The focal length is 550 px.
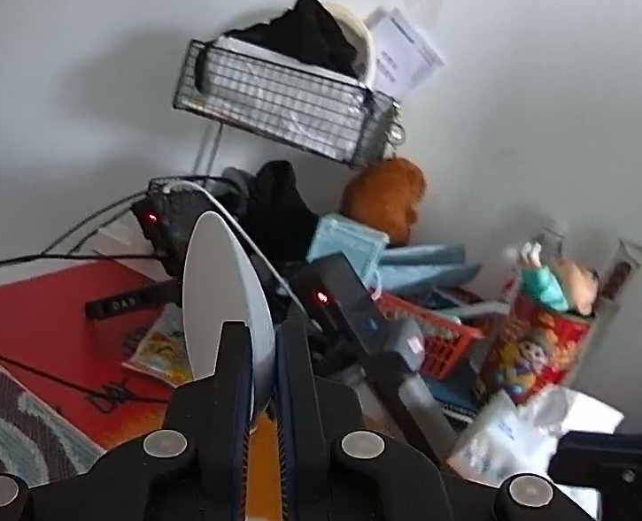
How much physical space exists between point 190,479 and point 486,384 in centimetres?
55.3

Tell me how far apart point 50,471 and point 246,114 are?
1.450ft

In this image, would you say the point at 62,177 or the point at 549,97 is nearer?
the point at 549,97

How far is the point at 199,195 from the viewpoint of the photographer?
1.662ft

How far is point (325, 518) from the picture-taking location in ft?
0.24

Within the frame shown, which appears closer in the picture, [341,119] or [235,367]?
[235,367]

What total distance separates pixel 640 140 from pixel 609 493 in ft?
1.77

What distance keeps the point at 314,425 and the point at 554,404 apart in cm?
38.1

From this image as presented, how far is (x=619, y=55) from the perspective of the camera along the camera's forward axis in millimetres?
571

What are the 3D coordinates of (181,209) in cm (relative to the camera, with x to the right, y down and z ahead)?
(-12.3, -4.5, 47.4)

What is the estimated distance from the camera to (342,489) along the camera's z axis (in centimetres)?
7.9

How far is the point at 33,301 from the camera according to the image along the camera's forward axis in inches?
18.58

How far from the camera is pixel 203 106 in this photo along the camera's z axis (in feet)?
2.05

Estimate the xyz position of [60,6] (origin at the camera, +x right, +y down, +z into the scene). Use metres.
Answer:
(-0.478, -0.465, 0.847)

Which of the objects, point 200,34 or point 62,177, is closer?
point 200,34

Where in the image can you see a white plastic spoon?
[217, 289]

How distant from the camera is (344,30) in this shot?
2.126 ft

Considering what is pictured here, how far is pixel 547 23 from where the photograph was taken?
1.951ft
